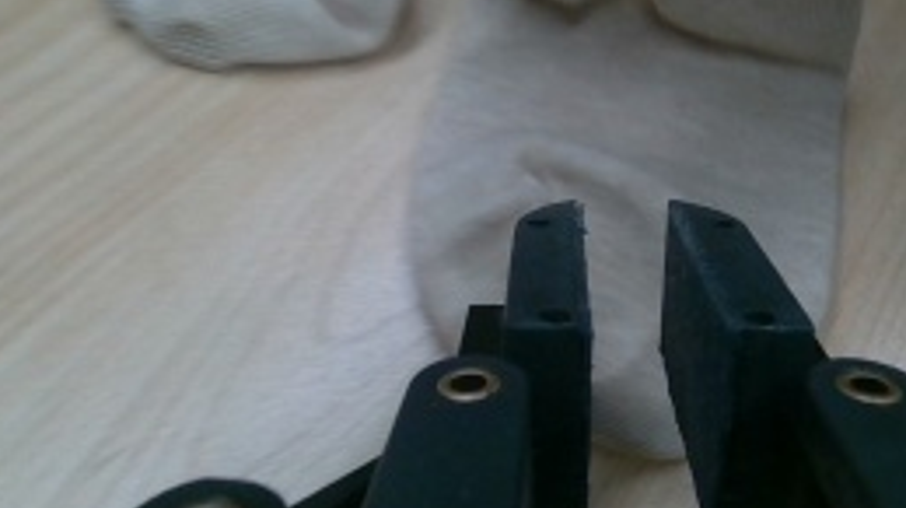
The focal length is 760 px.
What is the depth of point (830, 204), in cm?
14.5
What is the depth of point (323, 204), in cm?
14.7
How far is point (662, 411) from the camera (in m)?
0.11
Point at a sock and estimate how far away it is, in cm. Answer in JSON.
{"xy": [659, 33], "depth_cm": 16.7}
